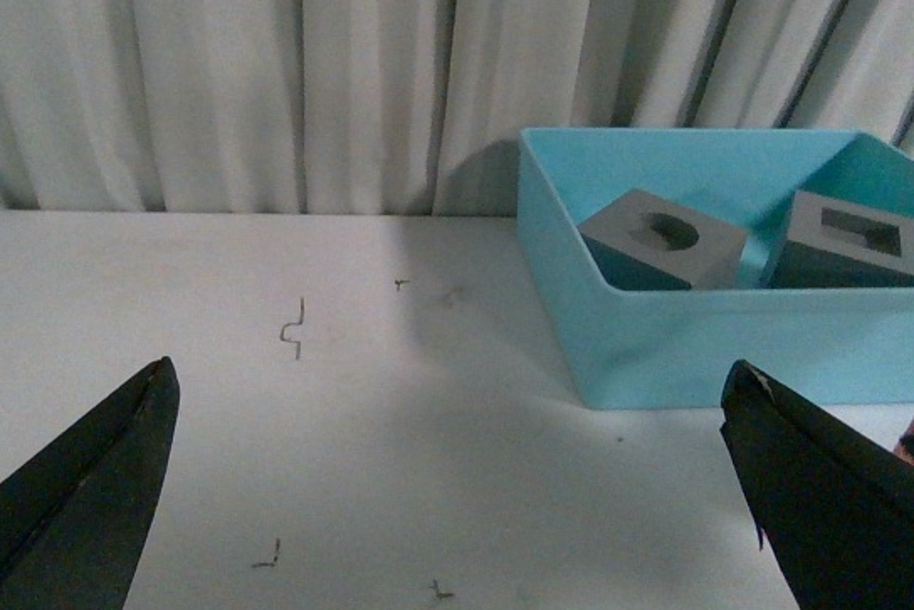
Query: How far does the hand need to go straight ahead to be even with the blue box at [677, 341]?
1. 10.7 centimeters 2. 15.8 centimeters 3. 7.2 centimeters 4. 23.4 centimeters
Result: 4
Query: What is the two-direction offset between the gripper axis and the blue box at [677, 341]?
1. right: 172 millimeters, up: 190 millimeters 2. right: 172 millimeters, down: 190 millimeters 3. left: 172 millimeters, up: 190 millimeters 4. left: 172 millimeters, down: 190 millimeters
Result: 2
